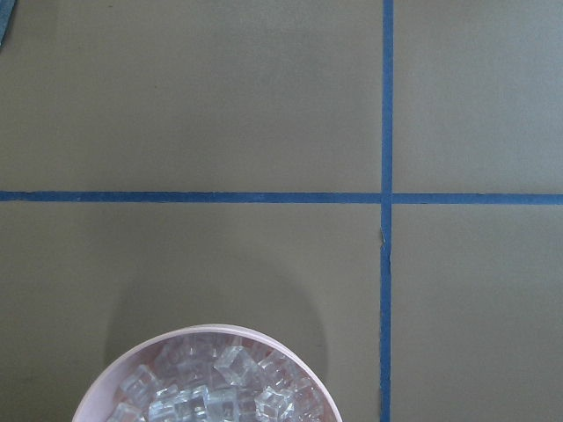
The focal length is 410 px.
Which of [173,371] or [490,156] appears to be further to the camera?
[490,156]

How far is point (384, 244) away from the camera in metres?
0.39

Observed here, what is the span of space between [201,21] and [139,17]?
58 mm

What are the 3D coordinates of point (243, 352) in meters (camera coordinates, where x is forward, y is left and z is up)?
(0.316, 0.031, -0.111)

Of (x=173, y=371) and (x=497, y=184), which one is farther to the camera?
(x=497, y=184)

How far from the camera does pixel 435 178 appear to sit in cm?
38.7

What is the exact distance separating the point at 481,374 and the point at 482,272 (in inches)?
3.84

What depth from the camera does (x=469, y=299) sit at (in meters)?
0.39

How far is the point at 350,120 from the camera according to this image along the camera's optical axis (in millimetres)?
386

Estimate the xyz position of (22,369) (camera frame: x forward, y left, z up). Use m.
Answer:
(0.379, 0.244, -0.150)

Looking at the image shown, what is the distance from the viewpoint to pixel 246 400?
320mm

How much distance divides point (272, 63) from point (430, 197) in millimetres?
197

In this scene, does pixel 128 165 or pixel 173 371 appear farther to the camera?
pixel 128 165

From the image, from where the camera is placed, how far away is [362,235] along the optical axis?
15.19 inches

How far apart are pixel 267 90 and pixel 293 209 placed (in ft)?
0.38

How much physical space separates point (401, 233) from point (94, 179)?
0.964 feet

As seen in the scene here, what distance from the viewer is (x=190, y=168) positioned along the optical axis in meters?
0.38

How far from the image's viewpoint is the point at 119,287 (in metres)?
0.38

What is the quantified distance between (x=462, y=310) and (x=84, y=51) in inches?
17.08

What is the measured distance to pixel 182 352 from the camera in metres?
0.32

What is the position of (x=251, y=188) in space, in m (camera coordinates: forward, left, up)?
(0.384, 0.030, 0.020)
